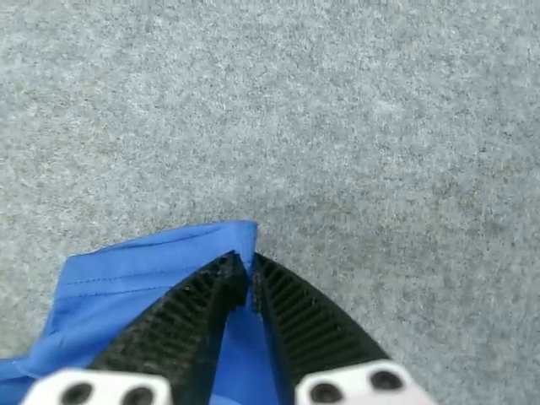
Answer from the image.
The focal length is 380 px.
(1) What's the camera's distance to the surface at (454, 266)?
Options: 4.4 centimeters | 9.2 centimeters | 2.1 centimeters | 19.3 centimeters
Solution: 19.3 centimeters
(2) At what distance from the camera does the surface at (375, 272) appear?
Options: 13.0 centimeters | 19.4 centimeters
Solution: 19.4 centimeters
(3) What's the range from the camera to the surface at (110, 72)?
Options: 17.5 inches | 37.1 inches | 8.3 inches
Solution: 8.3 inches
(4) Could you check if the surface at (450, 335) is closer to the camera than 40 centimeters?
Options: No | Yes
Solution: Yes
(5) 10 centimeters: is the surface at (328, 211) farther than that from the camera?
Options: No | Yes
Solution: Yes
